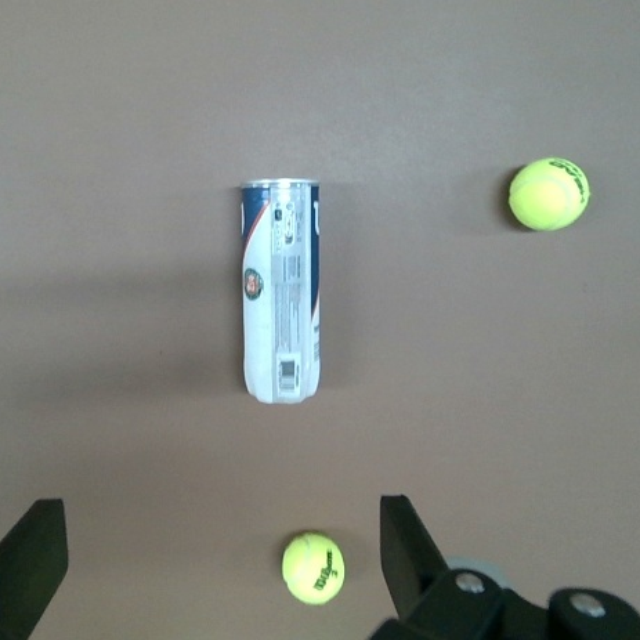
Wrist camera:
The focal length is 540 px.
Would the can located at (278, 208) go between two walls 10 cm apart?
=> Yes.
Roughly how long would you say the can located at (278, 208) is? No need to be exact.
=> About 21 cm.
